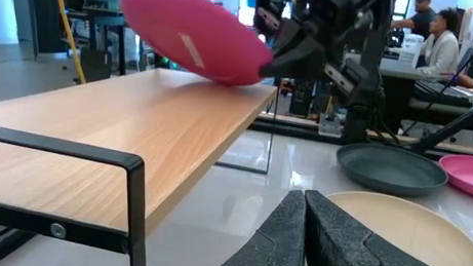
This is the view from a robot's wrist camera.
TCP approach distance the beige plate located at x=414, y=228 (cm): 27.1
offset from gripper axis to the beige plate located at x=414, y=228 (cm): 16.8 to the right and 18.1 down
